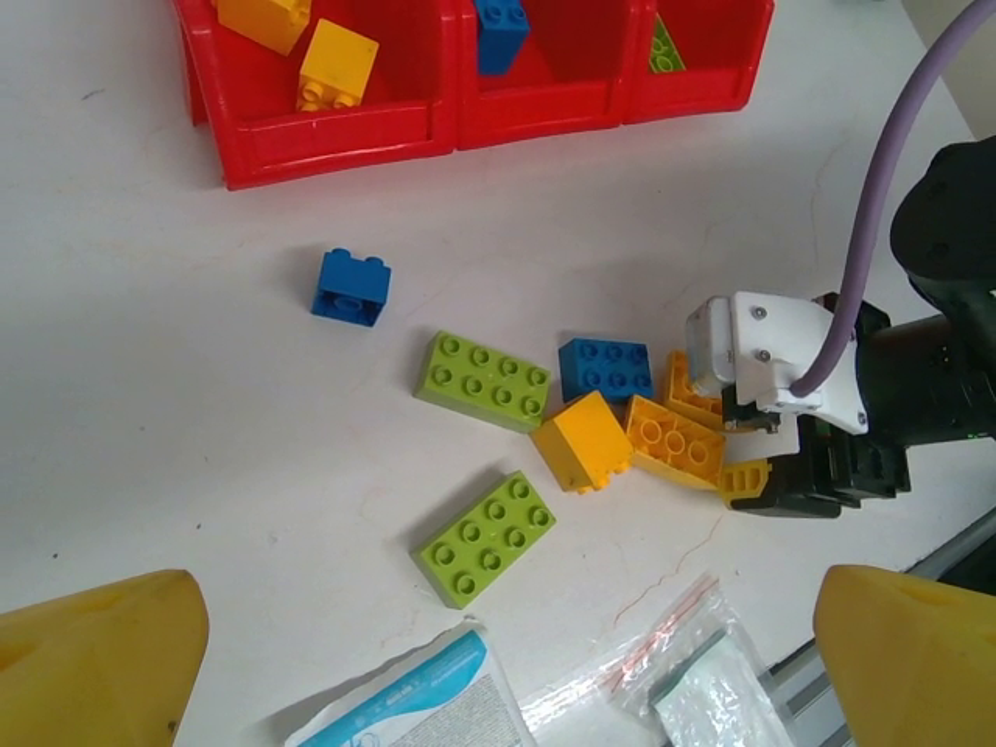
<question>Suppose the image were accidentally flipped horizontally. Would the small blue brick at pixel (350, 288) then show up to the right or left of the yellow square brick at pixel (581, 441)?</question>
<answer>Right.</answer>
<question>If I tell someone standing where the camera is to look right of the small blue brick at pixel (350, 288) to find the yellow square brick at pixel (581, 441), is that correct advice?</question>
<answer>Yes.</answer>
